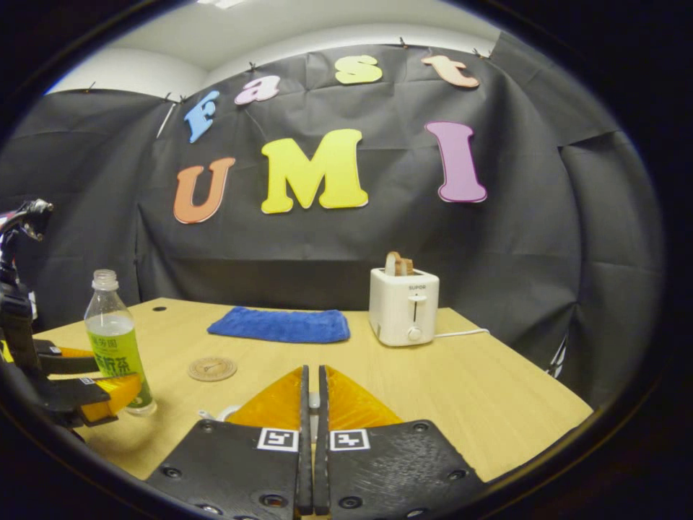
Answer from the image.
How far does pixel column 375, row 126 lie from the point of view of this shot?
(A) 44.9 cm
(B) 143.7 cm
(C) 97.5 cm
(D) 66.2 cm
(D)
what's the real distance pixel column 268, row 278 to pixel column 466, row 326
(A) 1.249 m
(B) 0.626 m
(B)
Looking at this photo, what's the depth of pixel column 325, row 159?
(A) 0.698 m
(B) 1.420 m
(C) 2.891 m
(A)
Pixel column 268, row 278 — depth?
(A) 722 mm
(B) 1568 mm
(A)
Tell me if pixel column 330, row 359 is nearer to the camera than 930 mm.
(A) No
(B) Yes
(B)
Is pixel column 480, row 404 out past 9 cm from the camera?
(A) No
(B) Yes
(B)
